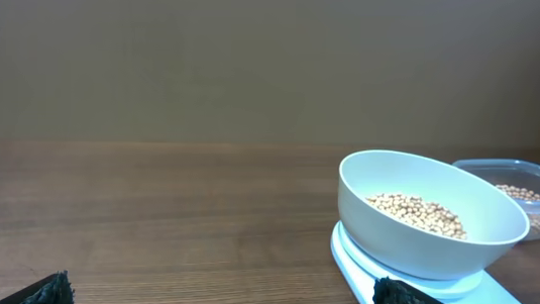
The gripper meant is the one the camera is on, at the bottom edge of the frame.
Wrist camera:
**Question:** After a 81 mm push forward along its pointing axis, is the end effector still shy of the white bowl located at (429, 255)? Return a boolean.
**Answer:** True

**Question:** Fingertips to the scale located at (474, 294), what's the distance?
**Answer:** 322 mm

**Question:** How far laterally do the gripper fingers have to travel to be aligned with the white bowl located at (429, 255)?
**Answer:** 161 mm right

